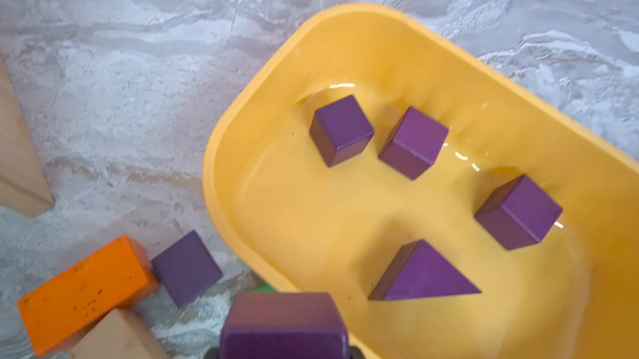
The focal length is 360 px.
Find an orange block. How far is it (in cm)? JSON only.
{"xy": [109, 280], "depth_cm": 18.7}
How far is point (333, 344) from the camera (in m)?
0.088
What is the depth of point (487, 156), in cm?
24.6
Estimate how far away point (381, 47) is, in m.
0.234
